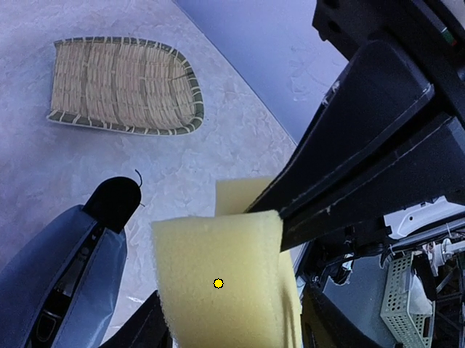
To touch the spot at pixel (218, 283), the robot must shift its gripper 1 centimetre to the left, 4 centimetres up and 2 centimetres back.
